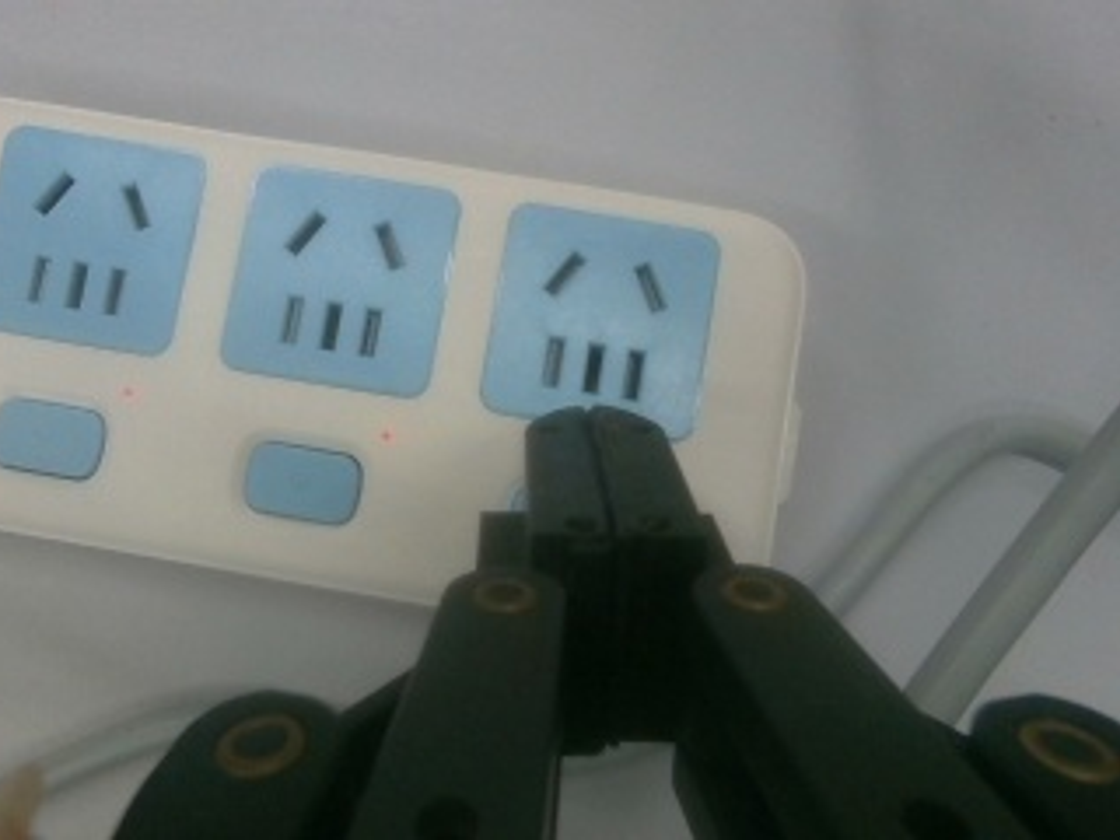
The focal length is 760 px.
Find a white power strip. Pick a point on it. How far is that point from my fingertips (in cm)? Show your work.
Where the fingertips would meet: at (580, 464), depth ≈ 11.2 cm
White power strip: at (306, 509), depth ≈ 11.9 cm
Ahead = object depth - fingertip depth = 11.9 - 11.2 = 0.7 cm
Right of the fingertips ≈ -4.2 cm
Down from the fingertips ≈ 0.8 cm
Straight-line distance = √(ahead² + right² + down²) = √(0.7² + (-4.2)² + 0.8²) = 4.3 cm
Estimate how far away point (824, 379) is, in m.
0.15
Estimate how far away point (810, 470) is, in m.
0.15
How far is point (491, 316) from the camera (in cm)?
12.0
